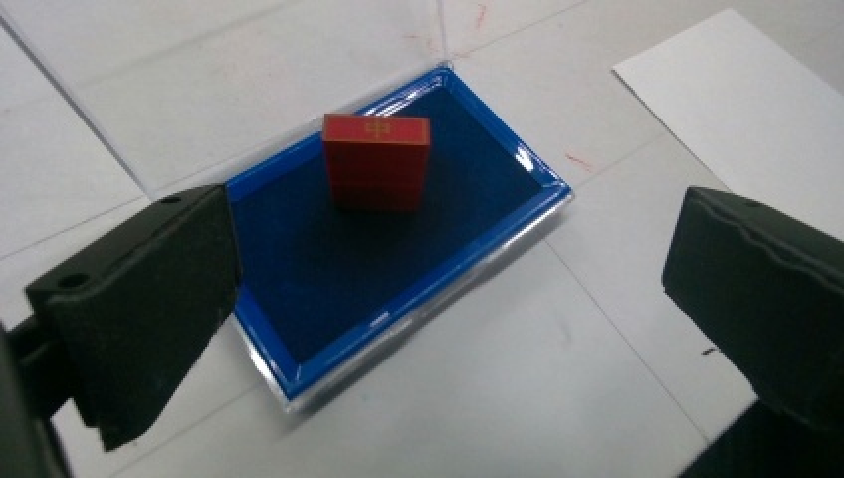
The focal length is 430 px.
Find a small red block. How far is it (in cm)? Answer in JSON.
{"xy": [377, 146], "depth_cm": 13.0}
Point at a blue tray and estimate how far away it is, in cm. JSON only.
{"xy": [343, 269], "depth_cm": 15.7}
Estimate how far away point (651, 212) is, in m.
0.20
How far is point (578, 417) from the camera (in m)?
0.16
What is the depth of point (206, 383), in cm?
15.1
